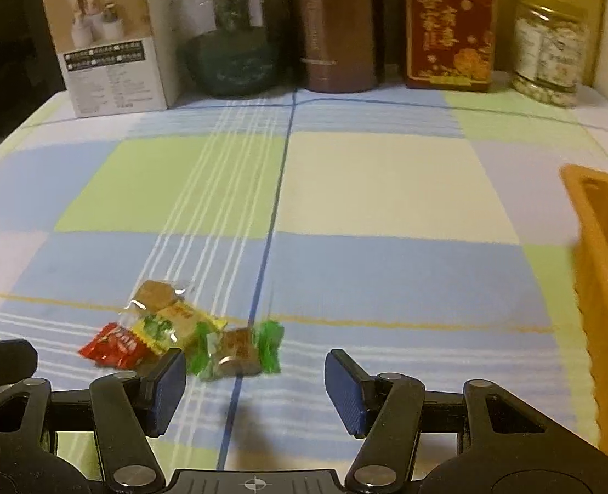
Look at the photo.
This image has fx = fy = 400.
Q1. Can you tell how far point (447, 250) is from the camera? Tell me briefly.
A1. The z-distance from the camera to point (447, 250) is 9.9 in.

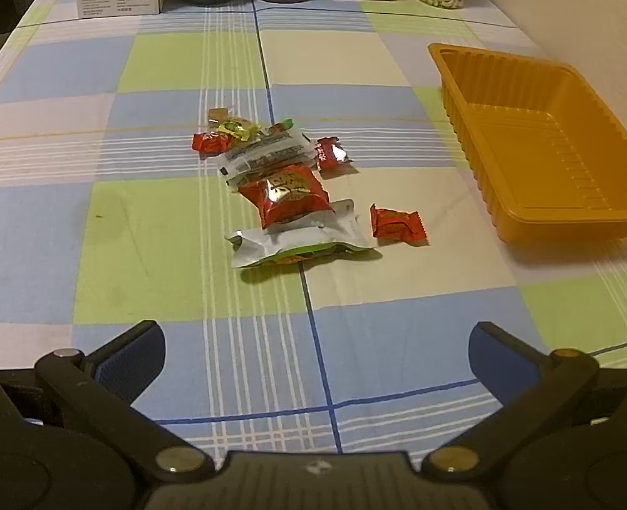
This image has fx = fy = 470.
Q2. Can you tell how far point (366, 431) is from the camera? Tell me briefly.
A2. The z-distance from the camera to point (366, 431) is 11.2 in.

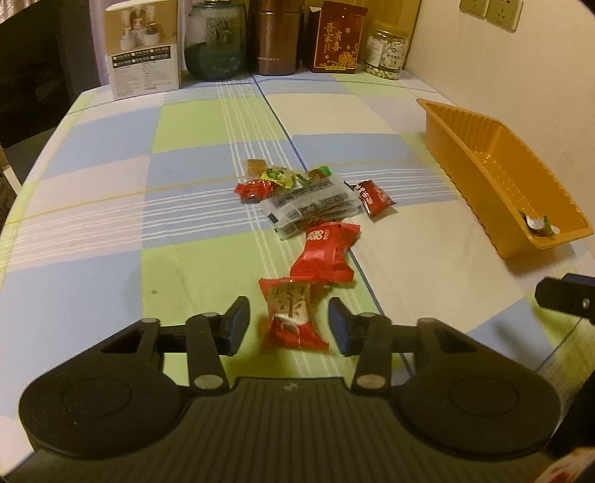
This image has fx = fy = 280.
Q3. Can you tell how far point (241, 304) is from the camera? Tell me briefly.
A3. The z-distance from the camera to point (241, 304) is 5.2 in.

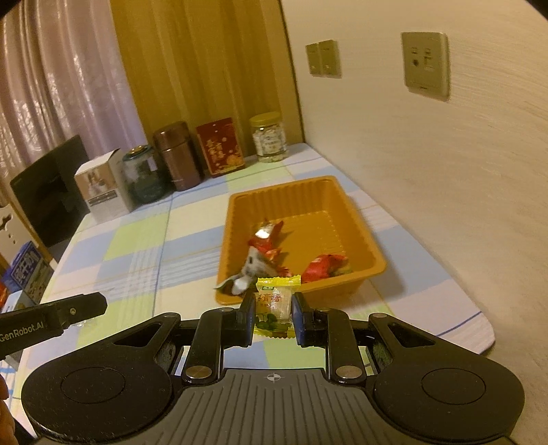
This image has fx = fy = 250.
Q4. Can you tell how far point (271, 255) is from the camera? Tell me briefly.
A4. The z-distance from the camera to point (271, 255) is 16.2 in.

